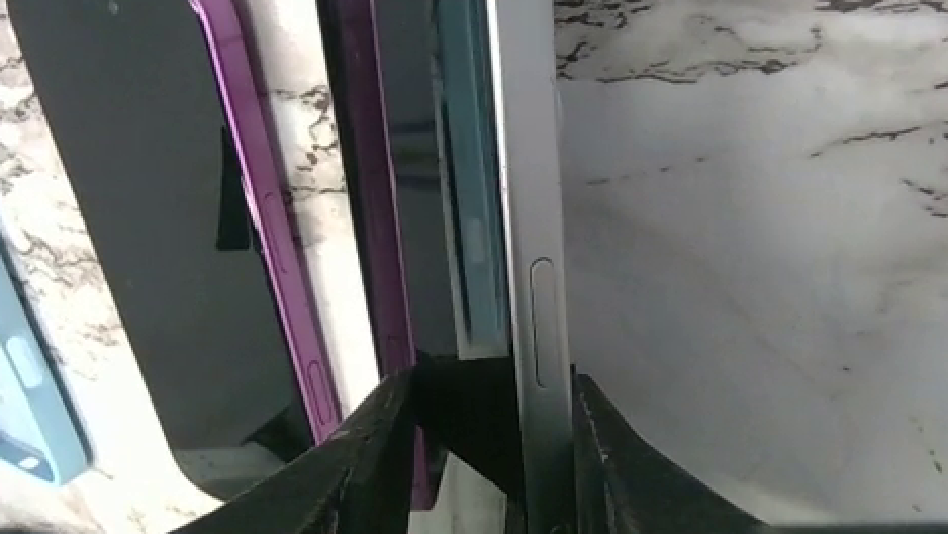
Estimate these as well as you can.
Quick one: fingertip distance to the purple phone seen at [178, 205]? I need it in centimetres.
=> 8.5 centimetres
